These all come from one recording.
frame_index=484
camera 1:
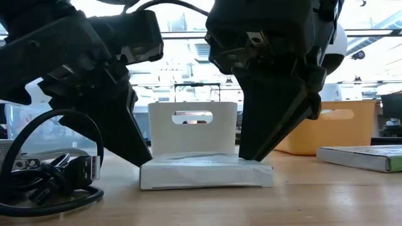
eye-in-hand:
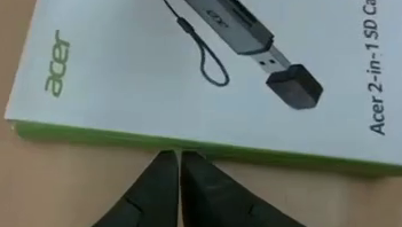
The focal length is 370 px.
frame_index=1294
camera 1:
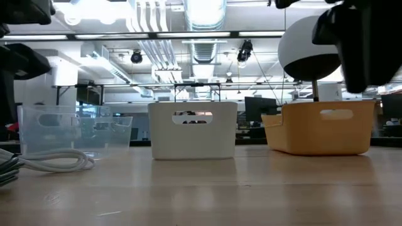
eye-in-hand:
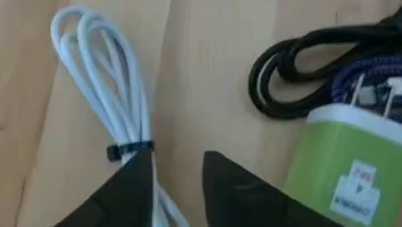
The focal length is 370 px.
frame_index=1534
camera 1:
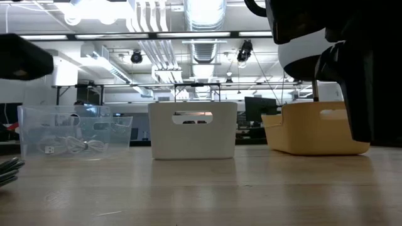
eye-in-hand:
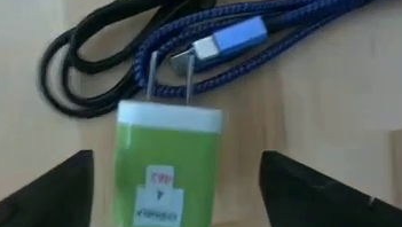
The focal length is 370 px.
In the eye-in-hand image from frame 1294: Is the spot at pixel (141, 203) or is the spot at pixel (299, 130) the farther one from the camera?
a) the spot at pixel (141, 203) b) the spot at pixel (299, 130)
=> b)
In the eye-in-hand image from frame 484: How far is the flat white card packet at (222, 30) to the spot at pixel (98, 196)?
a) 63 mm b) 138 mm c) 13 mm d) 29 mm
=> a)
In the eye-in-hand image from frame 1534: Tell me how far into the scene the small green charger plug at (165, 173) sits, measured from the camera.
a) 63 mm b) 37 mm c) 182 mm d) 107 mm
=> d)
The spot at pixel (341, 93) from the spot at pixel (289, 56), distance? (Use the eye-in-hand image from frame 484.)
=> 18 mm
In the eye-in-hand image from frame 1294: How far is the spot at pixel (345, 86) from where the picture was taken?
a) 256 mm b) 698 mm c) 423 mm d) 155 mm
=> d)
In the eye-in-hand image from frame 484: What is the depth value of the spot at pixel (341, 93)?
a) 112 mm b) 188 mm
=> a)
